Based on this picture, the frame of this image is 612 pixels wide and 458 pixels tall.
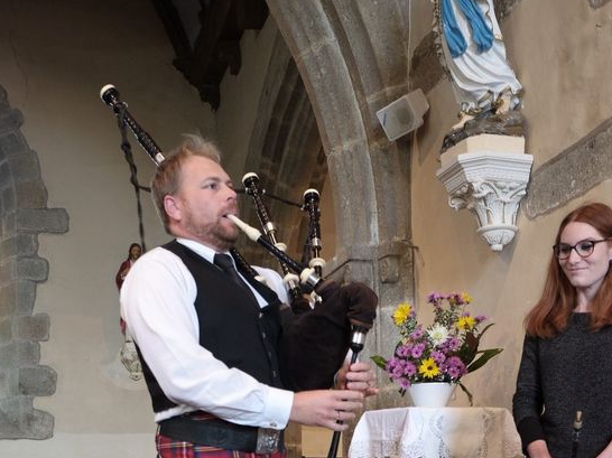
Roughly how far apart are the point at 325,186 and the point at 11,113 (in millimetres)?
2540

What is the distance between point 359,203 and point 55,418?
427cm

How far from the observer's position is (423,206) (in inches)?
192

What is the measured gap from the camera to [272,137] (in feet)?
25.8

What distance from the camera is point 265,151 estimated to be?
796cm

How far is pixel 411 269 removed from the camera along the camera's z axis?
491cm

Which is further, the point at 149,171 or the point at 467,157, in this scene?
the point at 149,171

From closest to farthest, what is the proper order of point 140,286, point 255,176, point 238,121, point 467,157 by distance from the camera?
point 140,286, point 255,176, point 467,157, point 238,121

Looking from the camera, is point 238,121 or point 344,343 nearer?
point 344,343

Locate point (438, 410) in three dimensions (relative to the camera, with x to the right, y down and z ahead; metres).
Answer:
(0.41, 0.56, 3.49)

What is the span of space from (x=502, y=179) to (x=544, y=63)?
418 millimetres

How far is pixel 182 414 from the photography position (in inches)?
85.8

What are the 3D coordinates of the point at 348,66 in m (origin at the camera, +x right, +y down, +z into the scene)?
(0.19, -0.74, 5.12)

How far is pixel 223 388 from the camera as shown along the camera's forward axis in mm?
2060

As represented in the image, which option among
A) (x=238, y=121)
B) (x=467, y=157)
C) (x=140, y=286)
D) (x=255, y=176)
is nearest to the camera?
(x=140, y=286)

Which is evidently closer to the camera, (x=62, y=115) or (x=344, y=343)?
(x=344, y=343)

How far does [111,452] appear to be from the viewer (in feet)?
27.6

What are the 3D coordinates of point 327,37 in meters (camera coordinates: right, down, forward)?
(0.10, -0.87, 5.14)

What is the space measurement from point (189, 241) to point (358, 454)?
1.60 m

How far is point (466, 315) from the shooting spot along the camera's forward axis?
147 inches

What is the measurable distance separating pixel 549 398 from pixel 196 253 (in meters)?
1.06

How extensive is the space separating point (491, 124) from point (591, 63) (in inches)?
19.3

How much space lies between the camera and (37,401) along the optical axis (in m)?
8.39
